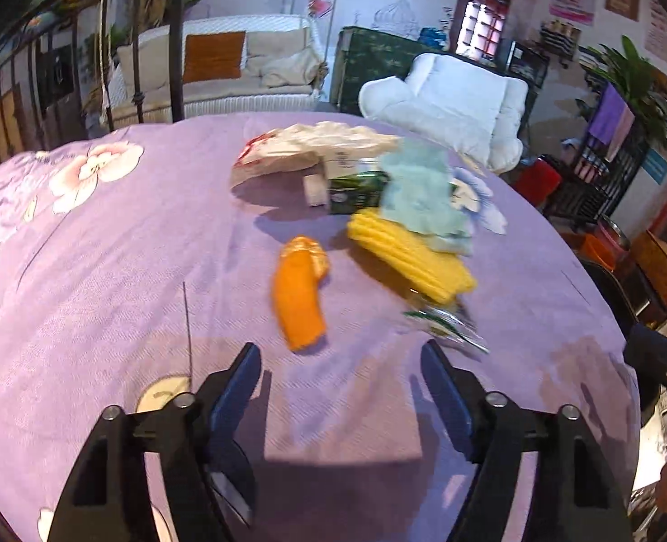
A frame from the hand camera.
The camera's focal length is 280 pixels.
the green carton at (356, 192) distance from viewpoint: 21 cm
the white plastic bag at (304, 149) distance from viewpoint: 15 cm
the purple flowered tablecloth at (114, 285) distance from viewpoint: 15 cm
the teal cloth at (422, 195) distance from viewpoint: 20 cm
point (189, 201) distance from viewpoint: 21 cm
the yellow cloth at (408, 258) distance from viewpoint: 17 cm
